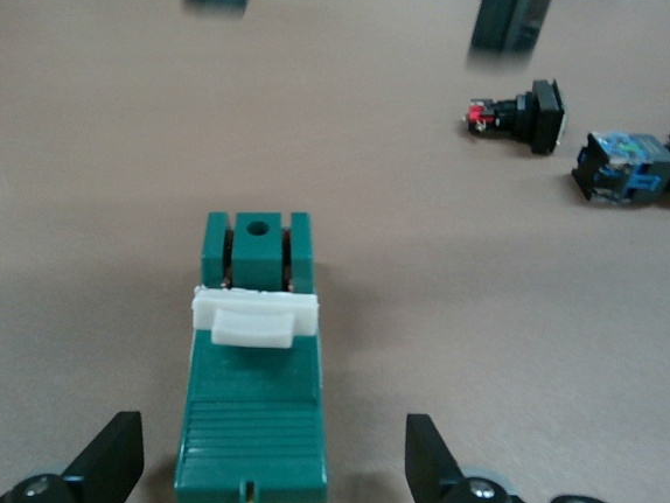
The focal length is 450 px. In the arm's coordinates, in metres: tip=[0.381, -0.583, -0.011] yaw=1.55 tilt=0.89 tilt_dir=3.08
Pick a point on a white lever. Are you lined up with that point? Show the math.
White lever: pixel (257, 318)
Going straight down, the gripper lands at: (274, 439)
Error right in the image ≈ -0.004 m
Error up in the image ≈ 0.013 m
Image right, in the arm's axes = (cos(yaw), sin(yaw)) = (cos(1.55), sin(1.55)) = (0.021, 1.000)
Image up, in the arm's axes = (-sin(yaw), cos(yaw)) = (-1.000, 0.021)
Move = error right × image right + error up × image up = -0.004 × (0.021, 1.000) + 0.013 × (-1.000, 0.021) = (-0.013, -0.004) m
Goal = tip + move = (0.381, -0.583) + (-0.013, -0.004) = (0.368, -0.587) m
Length of the move = √((-0.013)² + (-0.004)²) = 0.014 m
Lined up (within 0.02 m)? 0.014 < 0.02, so yes
